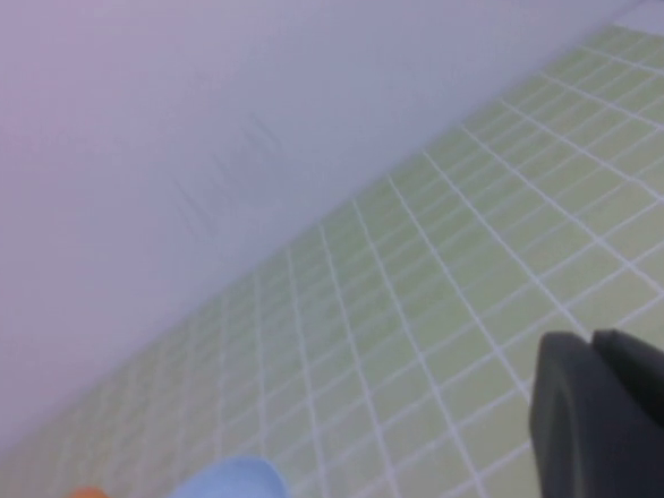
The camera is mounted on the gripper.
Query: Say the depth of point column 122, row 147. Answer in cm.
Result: About 74.2 cm
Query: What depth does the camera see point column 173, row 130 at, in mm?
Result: About 748 mm
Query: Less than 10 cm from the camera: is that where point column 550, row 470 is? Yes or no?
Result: Yes
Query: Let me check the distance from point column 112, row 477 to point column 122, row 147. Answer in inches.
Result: About 13.4 in
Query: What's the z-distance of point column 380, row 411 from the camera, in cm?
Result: About 49.1 cm
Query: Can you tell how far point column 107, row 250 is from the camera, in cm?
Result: About 80.0 cm
